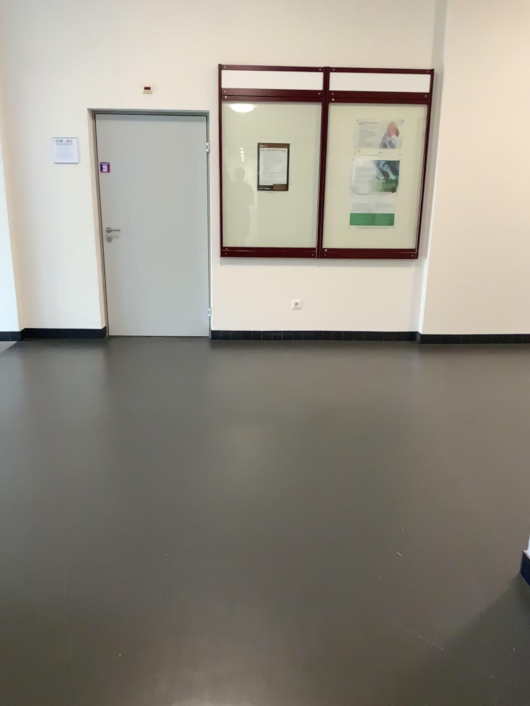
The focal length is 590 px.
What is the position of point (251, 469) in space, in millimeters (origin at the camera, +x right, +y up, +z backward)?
(-78, -615, -3076)

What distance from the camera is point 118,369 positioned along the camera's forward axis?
462 cm

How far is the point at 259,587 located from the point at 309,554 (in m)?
0.29

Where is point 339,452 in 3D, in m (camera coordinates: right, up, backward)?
(0.41, -0.57, -3.29)

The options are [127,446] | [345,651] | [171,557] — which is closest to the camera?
[345,651]

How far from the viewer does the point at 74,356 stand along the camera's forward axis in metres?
4.93

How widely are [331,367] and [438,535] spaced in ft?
8.02

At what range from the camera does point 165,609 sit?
2.04 meters

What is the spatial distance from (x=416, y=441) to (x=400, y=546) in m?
1.10

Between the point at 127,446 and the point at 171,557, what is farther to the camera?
the point at 127,446

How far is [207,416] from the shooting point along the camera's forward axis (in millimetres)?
3768

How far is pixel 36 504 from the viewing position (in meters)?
2.68

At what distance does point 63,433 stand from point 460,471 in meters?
2.24

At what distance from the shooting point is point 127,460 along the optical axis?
10.3 feet

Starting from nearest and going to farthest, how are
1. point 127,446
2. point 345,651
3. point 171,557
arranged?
point 345,651
point 171,557
point 127,446

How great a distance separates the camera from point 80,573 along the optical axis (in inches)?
87.3

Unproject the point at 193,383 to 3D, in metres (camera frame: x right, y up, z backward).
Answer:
(-0.54, -0.24, -4.36)

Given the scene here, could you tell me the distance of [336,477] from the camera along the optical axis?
3000 mm

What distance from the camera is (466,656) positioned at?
1.86m

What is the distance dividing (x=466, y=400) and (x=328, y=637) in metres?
2.56

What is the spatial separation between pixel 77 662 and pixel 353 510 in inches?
52.6
